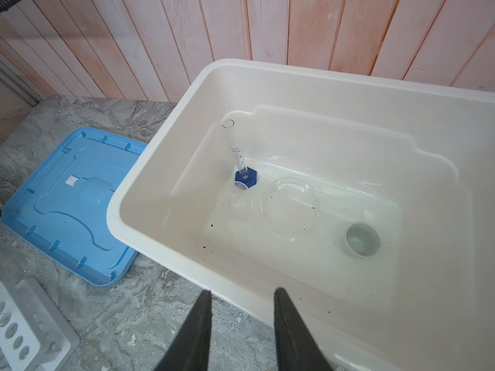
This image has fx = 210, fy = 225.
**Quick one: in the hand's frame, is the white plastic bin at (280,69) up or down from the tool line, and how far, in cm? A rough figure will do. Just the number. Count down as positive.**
-9

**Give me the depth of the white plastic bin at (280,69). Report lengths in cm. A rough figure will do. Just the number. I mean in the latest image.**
25

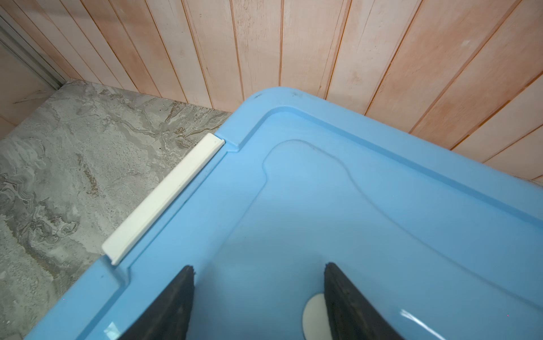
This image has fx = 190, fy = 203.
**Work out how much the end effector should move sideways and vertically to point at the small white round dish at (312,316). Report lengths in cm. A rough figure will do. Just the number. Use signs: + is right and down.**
(+3, +1)

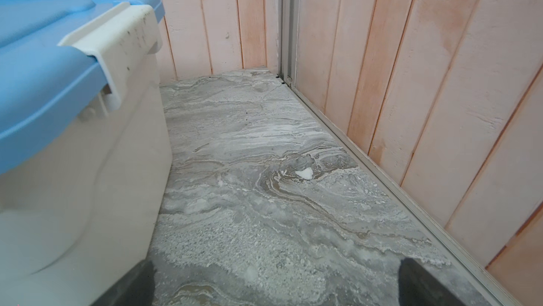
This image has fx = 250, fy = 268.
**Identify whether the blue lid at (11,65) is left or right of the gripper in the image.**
left

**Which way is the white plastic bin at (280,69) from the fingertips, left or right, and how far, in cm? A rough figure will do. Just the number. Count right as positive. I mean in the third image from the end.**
+5

